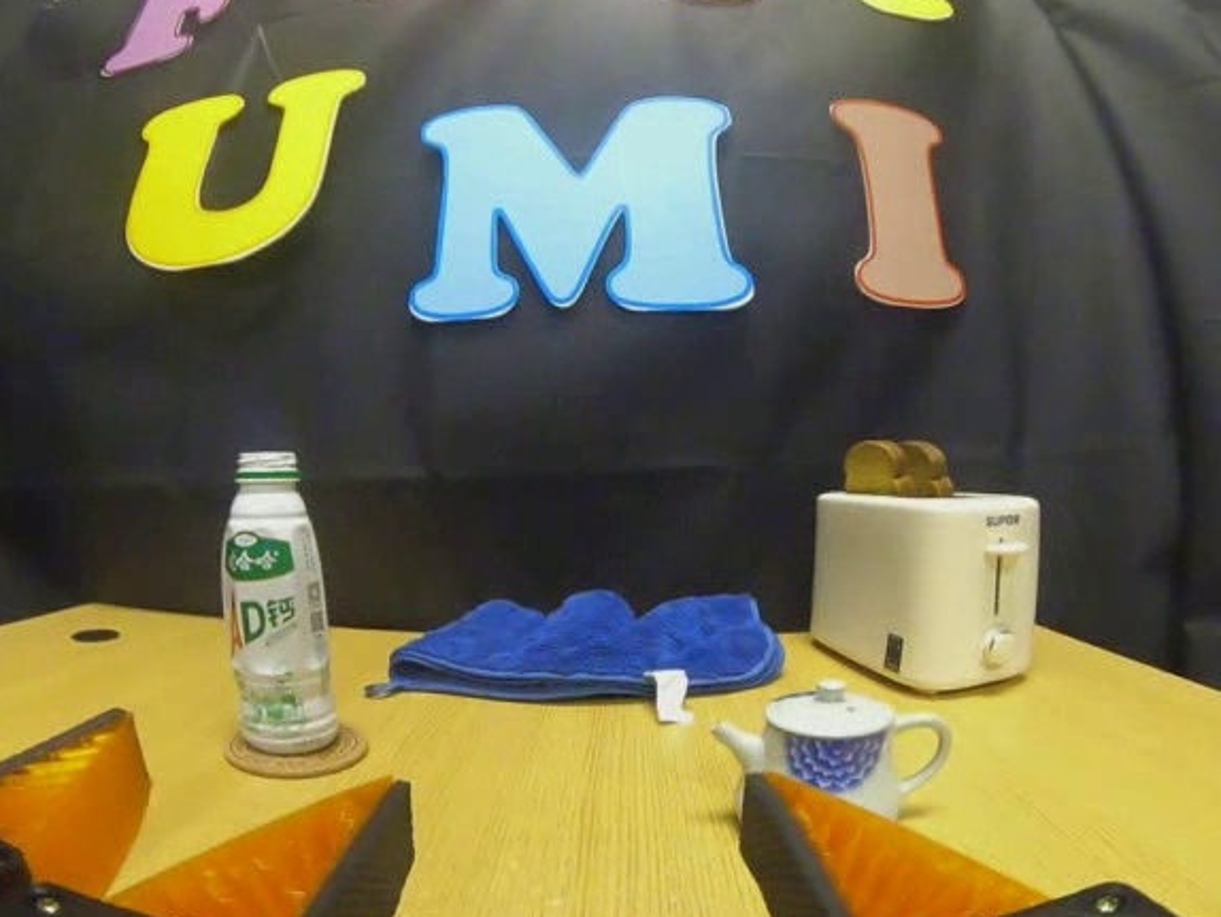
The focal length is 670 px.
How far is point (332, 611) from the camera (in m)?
0.720
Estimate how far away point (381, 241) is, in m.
0.678
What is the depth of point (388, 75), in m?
0.683
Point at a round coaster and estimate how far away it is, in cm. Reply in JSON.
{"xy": [335, 756], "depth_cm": 36.3}
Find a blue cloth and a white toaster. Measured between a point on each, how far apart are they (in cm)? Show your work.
Blue cloth: at (515, 656), depth ≈ 51.7 cm
White toaster: at (922, 560), depth ≈ 44.6 cm
Offset in the image plane ≈ 31.4 cm
Depth offset = 51.7 − 44.6 = 7.1 cm
Straight-line distance = √(offset in the image plane² + depth offset²) = √(31.4² + 7.1²) = 32.2 cm
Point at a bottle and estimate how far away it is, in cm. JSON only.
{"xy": [269, 564], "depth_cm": 35.3}
